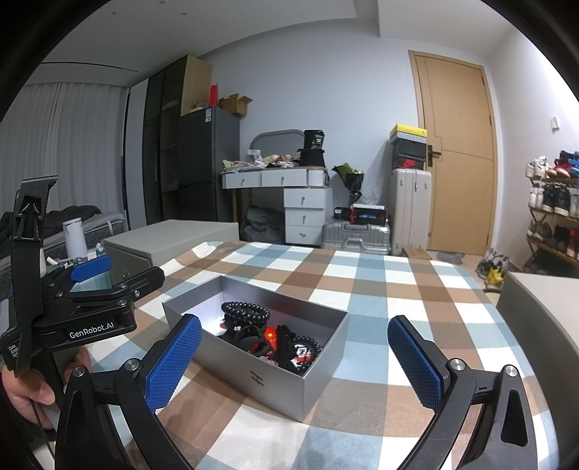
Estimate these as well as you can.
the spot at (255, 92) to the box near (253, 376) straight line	8.7 feet
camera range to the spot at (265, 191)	7.4 feet
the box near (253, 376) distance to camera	0.5 feet
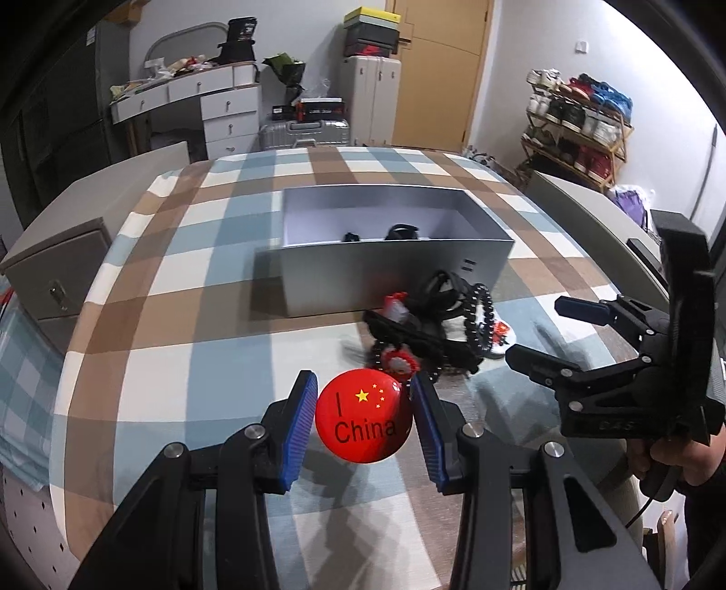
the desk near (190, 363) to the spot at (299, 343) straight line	0.3 feet
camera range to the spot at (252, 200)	1.1 feet
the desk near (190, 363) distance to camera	0.6 feet
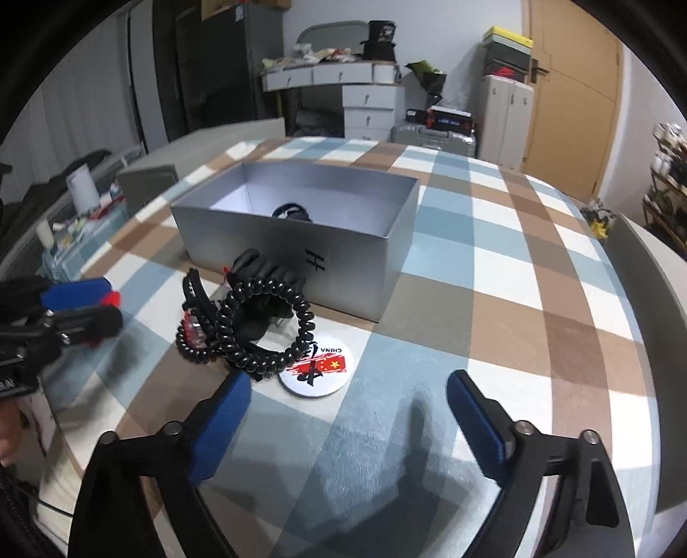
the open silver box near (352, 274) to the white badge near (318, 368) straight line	0.2 feet
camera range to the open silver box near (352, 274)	0.5 feet
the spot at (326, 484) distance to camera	0.3 feet
